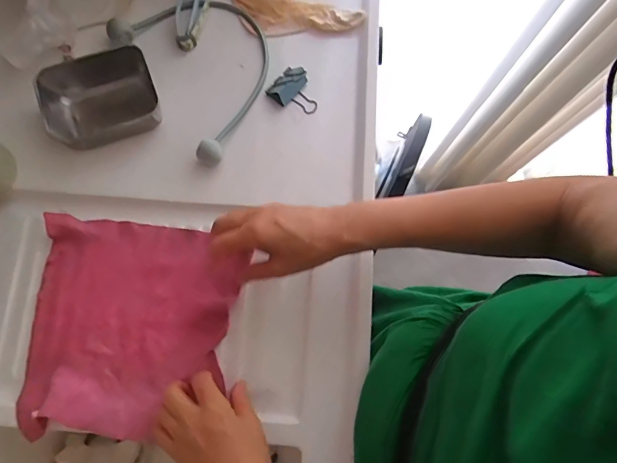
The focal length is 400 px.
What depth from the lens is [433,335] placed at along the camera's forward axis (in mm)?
386

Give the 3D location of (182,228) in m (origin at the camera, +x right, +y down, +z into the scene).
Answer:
(-0.156, -0.001, 0.494)

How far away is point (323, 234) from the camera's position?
377mm

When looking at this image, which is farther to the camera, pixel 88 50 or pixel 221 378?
pixel 88 50

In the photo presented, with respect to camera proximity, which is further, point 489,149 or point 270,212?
point 489,149

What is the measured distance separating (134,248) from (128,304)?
6.8cm

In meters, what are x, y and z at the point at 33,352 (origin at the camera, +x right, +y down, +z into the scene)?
(-0.321, 0.142, 0.454)

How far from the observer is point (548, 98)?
1.113 m

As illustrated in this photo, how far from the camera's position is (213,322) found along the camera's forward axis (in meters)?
0.461

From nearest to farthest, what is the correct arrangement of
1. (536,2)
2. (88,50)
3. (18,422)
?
1. (18,422)
2. (88,50)
3. (536,2)

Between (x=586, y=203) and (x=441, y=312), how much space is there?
0.168 meters

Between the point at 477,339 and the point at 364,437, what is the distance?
0.515 feet

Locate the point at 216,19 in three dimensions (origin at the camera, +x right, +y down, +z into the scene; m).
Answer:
(-0.128, -0.293, 0.572)

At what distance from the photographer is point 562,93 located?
3.542 ft

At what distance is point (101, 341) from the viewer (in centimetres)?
45.8

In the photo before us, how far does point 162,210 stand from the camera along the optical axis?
50.6 cm

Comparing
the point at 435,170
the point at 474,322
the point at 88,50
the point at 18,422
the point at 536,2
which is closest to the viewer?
the point at 474,322

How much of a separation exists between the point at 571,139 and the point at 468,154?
0.311m

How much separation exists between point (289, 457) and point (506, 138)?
123.9 centimetres

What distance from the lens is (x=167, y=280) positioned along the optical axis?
18.63 inches

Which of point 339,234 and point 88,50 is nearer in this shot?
point 339,234

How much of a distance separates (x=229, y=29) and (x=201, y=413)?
497 mm

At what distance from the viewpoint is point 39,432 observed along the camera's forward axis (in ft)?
1.349
